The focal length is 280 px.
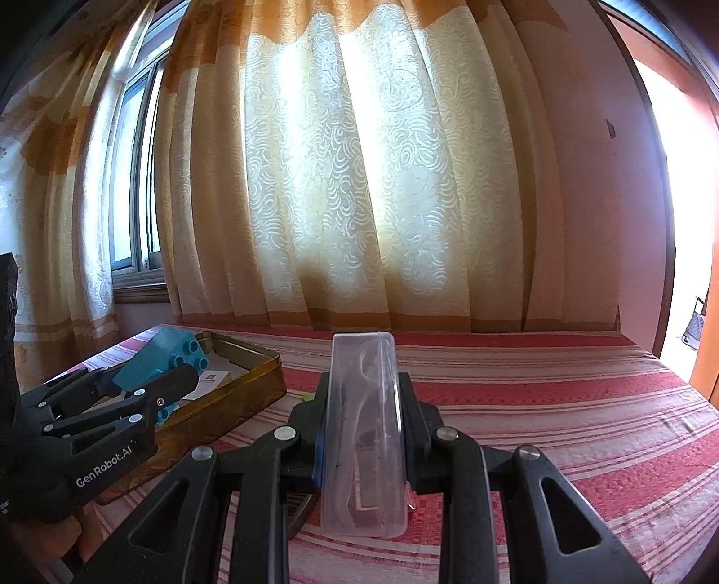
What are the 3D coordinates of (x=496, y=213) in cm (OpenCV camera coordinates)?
(23.1, -16.8, 41.9)

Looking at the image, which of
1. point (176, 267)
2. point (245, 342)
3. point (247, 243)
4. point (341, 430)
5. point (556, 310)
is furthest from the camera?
point (176, 267)

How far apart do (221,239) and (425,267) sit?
42.1 cm

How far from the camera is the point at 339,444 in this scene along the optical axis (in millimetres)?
81

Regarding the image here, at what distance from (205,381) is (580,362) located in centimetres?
53.7

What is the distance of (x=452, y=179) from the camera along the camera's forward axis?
408 millimetres

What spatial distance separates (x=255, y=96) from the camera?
40.4 centimetres

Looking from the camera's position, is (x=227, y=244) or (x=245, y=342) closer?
(x=245, y=342)

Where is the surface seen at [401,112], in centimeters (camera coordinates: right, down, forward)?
(6.6, -34.2, 38.6)

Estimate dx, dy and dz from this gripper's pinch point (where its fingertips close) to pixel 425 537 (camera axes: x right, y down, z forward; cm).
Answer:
(4.1, 11.6, 0.6)

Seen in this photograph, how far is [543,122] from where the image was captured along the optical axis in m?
0.321

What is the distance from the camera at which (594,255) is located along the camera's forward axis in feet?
1.256

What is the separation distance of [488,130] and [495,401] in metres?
0.434

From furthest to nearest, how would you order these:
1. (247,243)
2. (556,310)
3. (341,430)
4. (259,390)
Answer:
(247,243) → (556,310) → (259,390) → (341,430)

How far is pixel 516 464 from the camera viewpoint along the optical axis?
0.060 m

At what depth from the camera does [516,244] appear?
41.8 centimetres

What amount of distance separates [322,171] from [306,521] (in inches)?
19.84

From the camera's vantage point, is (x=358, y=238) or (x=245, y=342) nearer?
(x=245, y=342)

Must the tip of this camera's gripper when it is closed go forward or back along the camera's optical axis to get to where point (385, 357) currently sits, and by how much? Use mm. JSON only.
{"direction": "back", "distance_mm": 27}

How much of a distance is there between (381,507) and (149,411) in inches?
4.54

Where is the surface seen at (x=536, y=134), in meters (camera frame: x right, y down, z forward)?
(0.297, -0.301, 0.333)

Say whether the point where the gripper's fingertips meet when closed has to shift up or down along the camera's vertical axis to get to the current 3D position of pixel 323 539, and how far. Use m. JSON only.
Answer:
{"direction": "down", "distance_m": 0.119}

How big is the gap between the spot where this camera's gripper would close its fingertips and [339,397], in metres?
0.038

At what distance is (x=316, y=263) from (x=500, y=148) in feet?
1.355

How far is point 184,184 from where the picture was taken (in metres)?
0.490

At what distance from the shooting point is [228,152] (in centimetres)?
45.2
